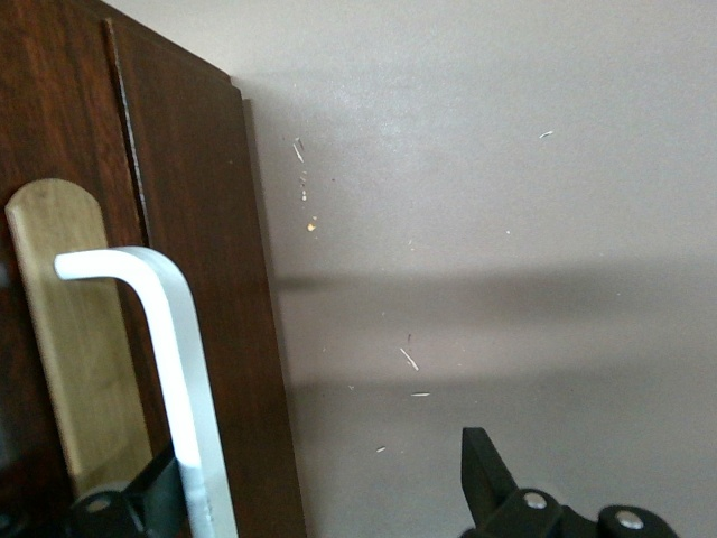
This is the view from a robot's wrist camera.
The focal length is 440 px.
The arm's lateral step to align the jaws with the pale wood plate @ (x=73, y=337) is 7.3 centimetres to the left.
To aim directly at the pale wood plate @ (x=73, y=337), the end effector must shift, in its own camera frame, up.
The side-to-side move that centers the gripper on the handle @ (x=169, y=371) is 4.2 centimetres to the left.
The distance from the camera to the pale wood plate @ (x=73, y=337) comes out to 12.4 centimetres.
